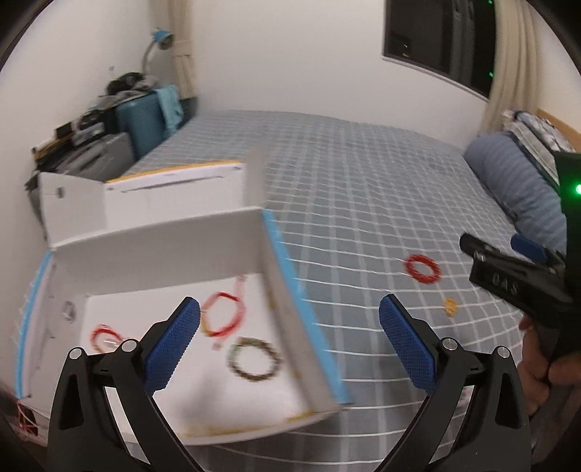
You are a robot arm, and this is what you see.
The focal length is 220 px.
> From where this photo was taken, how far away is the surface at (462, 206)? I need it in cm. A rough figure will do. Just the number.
58
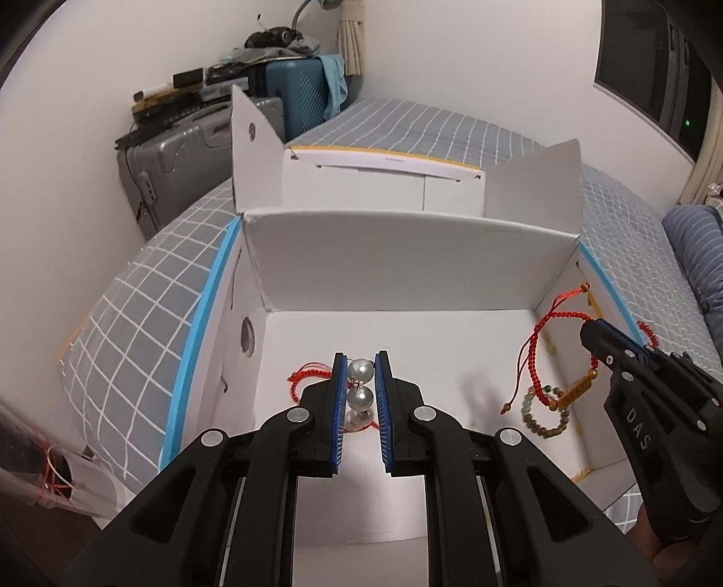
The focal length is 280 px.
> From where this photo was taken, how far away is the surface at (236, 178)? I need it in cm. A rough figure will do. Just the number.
18
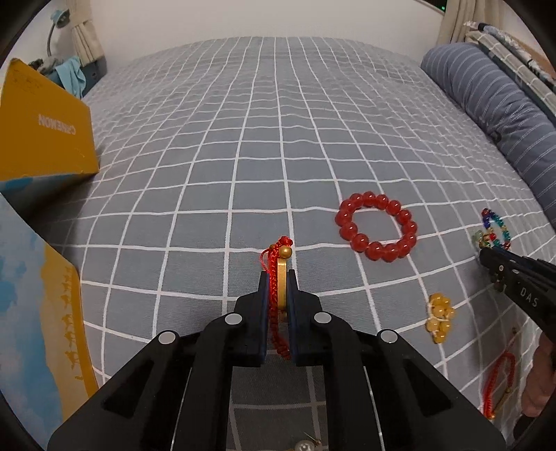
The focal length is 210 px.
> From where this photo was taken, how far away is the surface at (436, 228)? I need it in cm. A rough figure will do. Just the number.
17
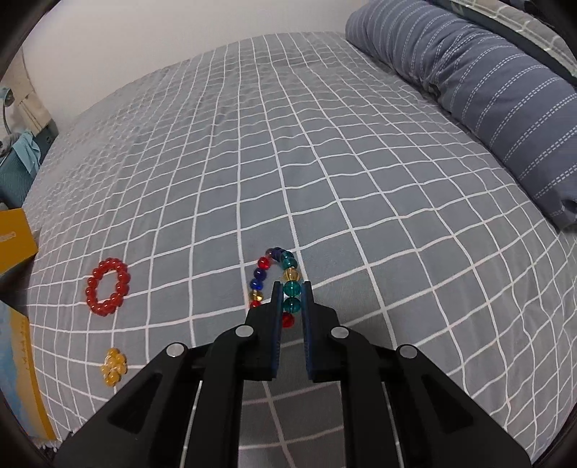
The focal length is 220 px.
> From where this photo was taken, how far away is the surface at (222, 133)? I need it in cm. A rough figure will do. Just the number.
32
